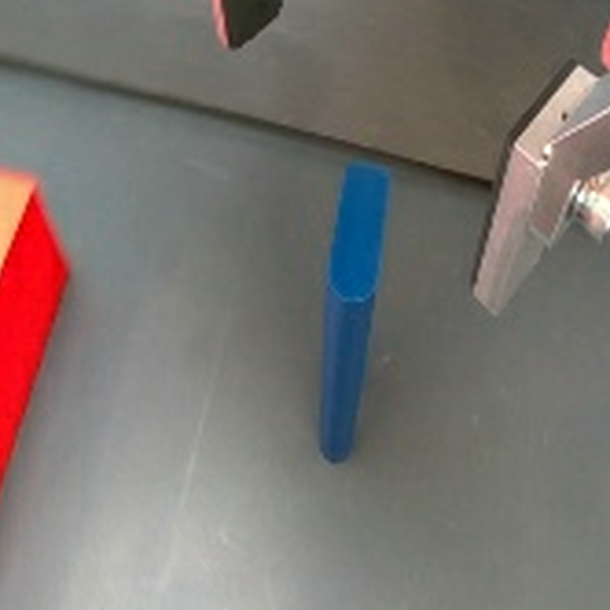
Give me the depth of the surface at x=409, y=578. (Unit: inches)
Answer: 9.1 inches
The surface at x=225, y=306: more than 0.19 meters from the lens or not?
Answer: yes
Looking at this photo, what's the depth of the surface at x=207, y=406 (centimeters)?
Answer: 25.8 centimeters
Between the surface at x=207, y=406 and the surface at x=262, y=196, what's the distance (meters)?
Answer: 0.091 meters
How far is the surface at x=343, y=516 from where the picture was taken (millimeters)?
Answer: 240 millimeters
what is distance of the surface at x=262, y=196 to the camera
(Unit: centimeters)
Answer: 30.3 centimeters
